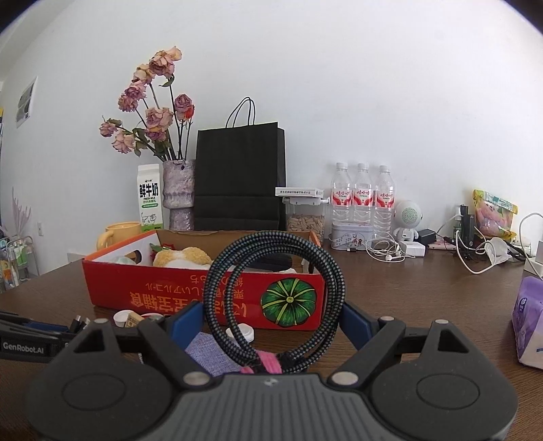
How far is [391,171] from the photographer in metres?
0.669

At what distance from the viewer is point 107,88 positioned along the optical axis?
814mm

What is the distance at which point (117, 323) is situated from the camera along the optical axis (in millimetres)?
255

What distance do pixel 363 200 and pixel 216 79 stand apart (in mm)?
629

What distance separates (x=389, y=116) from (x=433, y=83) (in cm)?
22.1

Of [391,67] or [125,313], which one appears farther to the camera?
[391,67]

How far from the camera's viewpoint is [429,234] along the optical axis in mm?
629

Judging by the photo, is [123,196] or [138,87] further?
[123,196]

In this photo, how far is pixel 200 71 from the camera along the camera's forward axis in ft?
2.354

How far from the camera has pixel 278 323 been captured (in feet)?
0.892

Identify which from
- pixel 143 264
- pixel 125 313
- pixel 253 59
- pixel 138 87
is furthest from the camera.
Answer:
pixel 253 59

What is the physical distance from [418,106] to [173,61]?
2.323 feet

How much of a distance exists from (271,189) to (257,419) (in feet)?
2.074

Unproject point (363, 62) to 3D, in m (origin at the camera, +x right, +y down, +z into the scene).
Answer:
(0.287, -0.573, 0.601)

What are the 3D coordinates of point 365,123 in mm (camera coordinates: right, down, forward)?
(277, -361, 654)

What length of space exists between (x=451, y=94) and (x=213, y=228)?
2.907 ft

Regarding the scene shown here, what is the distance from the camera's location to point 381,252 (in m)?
0.570

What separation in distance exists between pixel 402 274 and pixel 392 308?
0.158 m

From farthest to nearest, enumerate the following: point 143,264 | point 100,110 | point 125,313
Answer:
point 100,110 → point 143,264 → point 125,313

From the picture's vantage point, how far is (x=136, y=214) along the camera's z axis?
2.966ft

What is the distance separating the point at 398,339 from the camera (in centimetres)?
7.5

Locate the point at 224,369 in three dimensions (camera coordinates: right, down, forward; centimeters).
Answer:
(-4.1, 10.7, 19.6)

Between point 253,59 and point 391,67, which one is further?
point 253,59
